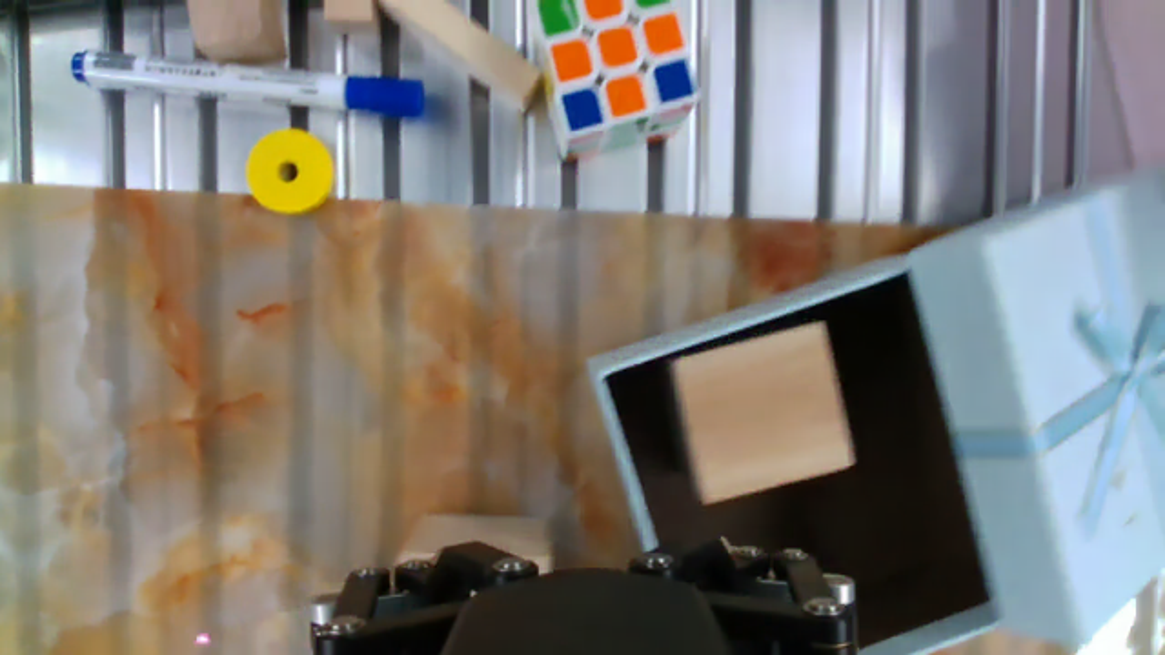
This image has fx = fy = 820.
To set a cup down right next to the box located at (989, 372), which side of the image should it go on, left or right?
right
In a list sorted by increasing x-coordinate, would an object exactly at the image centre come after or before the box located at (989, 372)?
before
